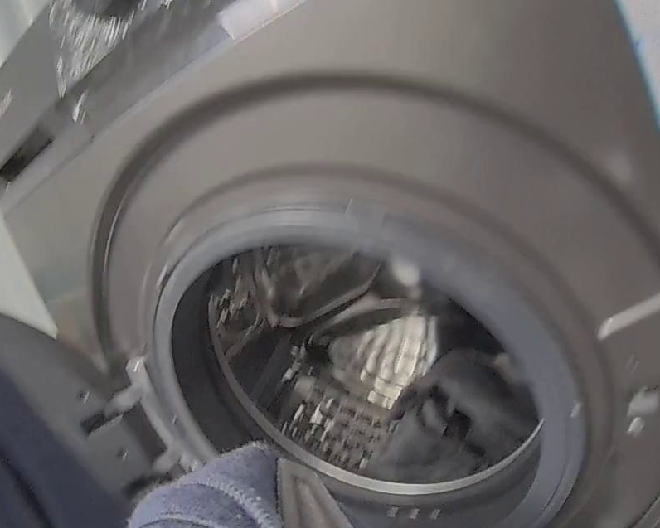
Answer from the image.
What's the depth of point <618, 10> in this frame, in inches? About 5.8 in.
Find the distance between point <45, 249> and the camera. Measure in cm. About 36.3 cm.
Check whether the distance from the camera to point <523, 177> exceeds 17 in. No.
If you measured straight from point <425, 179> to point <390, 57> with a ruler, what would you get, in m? About 0.062 m.
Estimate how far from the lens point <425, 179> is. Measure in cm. About 21.5 cm.
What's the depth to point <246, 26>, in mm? About 206 mm.
